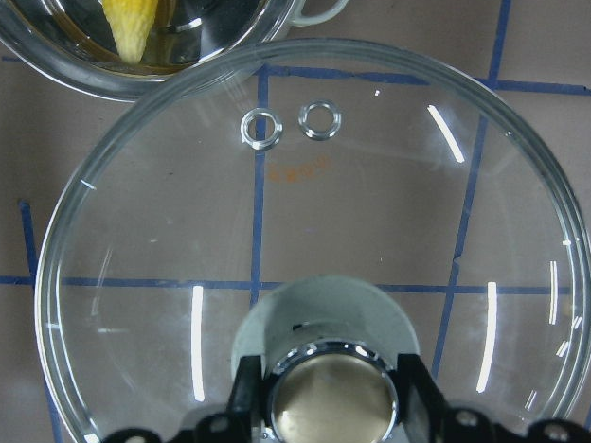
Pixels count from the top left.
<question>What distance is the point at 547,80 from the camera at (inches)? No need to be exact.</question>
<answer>18 in</answer>
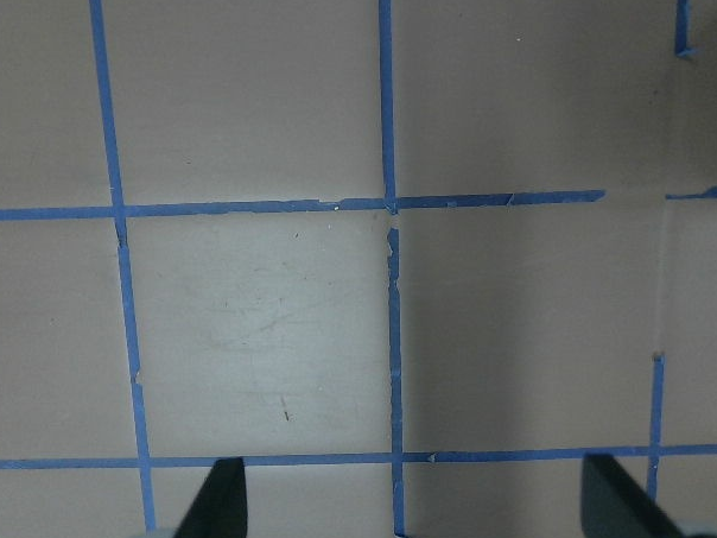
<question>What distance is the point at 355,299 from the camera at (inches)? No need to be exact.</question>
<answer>19 in</answer>
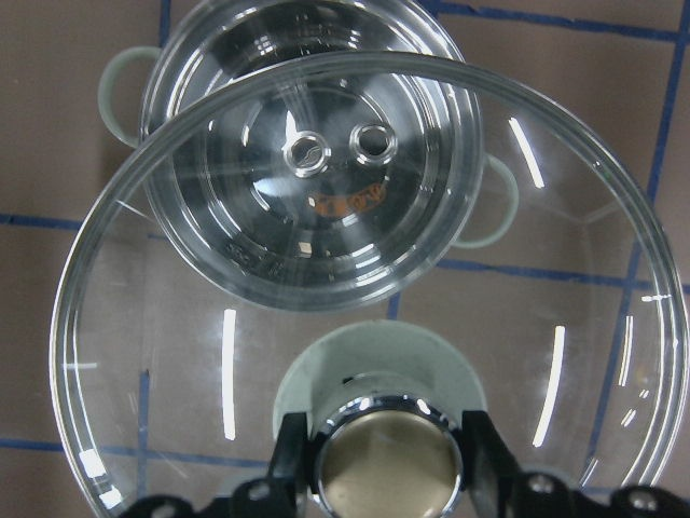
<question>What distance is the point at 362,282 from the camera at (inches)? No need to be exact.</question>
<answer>15 in</answer>
